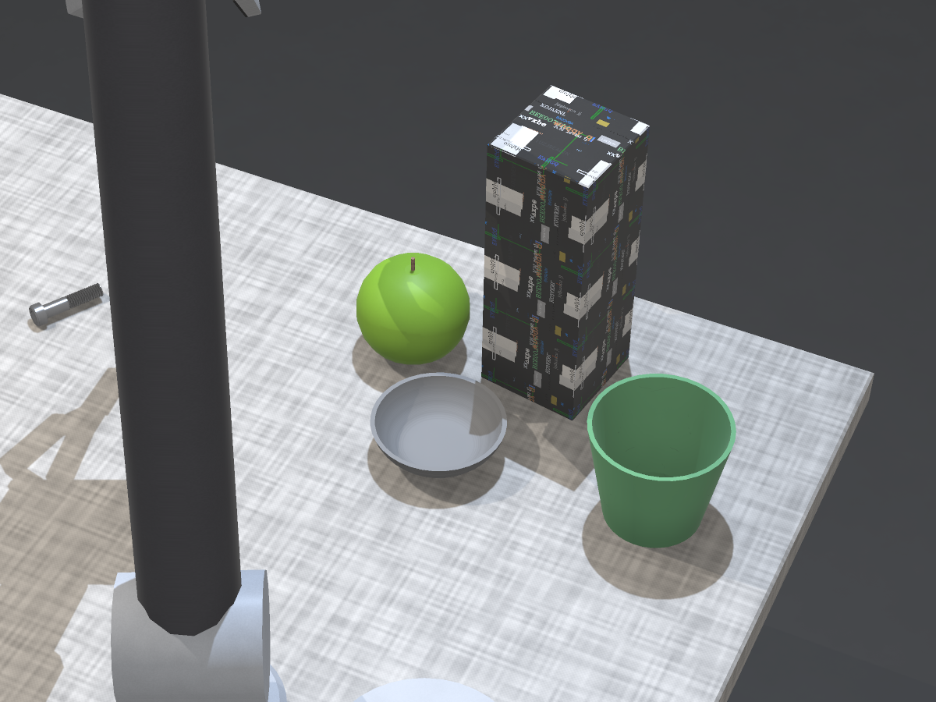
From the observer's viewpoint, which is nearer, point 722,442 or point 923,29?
point 722,442

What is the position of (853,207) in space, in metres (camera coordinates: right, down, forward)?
(0.470, -0.174, 2.625)

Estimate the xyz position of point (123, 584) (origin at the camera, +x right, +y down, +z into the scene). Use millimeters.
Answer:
(-183, 124, 1145)

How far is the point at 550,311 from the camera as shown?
136.2 cm

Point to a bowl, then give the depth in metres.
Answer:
[438,424], 1.406 metres

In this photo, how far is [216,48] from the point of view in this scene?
2839 millimetres

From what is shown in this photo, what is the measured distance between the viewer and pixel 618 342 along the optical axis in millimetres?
1430

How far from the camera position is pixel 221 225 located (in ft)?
5.090

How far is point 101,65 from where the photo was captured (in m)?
0.969

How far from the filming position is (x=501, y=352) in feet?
4.640

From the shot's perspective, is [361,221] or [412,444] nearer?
[412,444]

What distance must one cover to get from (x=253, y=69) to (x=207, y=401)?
179.4 cm

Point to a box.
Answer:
(561, 249)

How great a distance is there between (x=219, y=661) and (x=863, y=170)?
5.613 feet

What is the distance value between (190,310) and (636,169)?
39.1cm

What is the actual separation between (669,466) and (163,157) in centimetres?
49.7

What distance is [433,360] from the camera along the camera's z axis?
1.432 meters

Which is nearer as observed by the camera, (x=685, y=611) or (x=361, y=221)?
(x=685, y=611)

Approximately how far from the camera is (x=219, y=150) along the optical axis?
8.815ft
